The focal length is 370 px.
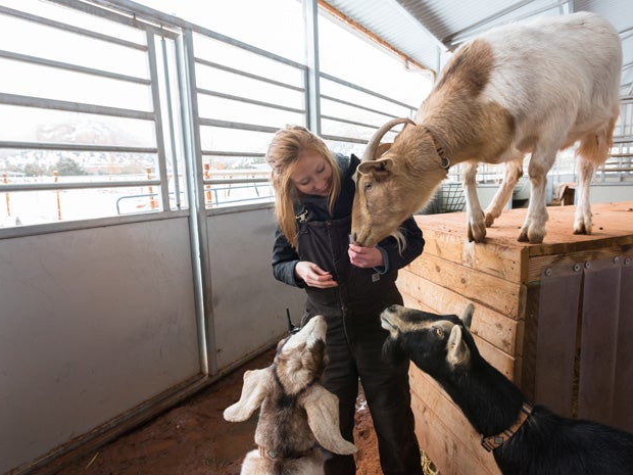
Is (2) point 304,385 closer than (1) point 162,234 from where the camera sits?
Yes

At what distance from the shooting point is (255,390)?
1.68 m

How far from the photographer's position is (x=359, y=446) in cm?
292

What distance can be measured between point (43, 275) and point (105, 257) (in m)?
0.43

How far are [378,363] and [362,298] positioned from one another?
1.06ft

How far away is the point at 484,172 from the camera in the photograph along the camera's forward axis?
959 centimetres

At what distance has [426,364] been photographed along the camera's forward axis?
5.03ft

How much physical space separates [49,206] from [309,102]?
3283 millimetres

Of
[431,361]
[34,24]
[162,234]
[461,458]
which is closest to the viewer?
[431,361]

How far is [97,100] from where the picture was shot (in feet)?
9.65

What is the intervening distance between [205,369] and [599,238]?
11.8ft

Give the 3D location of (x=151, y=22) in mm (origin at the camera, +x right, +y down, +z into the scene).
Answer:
(-1398, -1821, 3148)

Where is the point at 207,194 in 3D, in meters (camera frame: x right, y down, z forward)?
(-1.18, -0.47, 4.01)

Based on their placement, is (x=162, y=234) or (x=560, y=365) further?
(x=162, y=234)

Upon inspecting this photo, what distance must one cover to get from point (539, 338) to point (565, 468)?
474 millimetres

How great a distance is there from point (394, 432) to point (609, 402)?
1.05 m

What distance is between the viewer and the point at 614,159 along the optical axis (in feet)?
38.0

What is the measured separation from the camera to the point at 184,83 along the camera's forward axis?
3453mm

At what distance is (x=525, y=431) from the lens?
4.53 feet

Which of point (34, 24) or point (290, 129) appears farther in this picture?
point (34, 24)

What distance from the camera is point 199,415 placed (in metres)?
3.42

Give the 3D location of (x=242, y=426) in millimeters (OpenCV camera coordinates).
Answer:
(-662, 1695, 3308)

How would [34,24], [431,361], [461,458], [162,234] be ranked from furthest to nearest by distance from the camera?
1. [162,234]
2. [34,24]
3. [461,458]
4. [431,361]
